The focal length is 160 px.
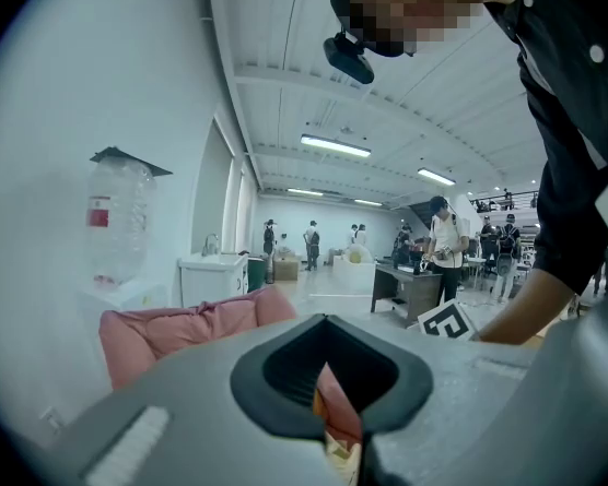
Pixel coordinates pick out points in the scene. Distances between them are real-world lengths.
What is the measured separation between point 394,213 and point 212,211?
477.2cm

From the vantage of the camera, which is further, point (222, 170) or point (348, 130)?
point (222, 170)

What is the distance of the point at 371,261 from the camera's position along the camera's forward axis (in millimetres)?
3661

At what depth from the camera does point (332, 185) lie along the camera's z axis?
4274mm

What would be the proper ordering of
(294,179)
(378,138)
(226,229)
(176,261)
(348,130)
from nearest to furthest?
(176,261), (348,130), (378,138), (226,229), (294,179)

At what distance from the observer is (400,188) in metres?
4.061

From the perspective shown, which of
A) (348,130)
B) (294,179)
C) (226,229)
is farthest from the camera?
(294,179)

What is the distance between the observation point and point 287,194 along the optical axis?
14.299 feet

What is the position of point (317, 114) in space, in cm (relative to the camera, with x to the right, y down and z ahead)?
(16.1, -189.8, 202.2)

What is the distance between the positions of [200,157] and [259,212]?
289.7 centimetres

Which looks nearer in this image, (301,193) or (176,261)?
(176,261)

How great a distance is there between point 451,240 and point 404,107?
71.96 inches

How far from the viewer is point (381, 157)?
3.011 meters

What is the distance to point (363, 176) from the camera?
3826 millimetres

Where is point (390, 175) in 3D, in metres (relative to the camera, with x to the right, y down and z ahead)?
(2.164, -1.707, 3.590)

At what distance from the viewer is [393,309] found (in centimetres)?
227.9

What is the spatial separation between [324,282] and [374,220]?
242.2 cm

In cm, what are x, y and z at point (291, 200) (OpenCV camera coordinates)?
(-35.3, -115.6, 439.3)

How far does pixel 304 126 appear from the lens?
7.716 ft

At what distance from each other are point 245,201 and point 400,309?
4038mm

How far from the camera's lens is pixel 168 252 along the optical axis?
113.9 centimetres

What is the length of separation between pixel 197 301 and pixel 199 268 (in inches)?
12.42

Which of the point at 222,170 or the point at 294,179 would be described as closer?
the point at 222,170
